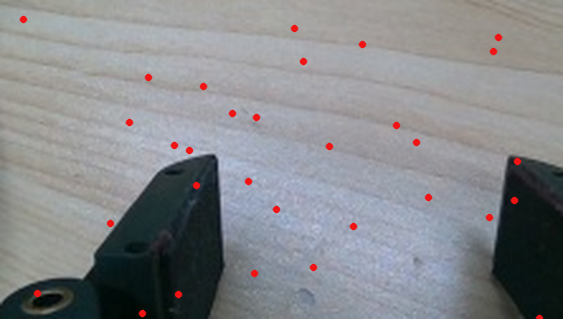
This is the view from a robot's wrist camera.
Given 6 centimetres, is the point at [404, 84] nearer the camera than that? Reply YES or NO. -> NO.
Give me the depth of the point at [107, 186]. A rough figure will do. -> Around 13 centimetres.
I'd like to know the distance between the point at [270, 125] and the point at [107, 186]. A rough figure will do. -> I'd say 4 centimetres.
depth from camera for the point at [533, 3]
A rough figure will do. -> 15 centimetres or so.
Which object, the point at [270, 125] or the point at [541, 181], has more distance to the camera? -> The point at [270, 125], it's more distant.
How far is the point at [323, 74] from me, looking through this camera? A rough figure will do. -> 14 centimetres from the camera.
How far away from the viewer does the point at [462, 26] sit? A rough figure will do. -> 15 centimetres or so.
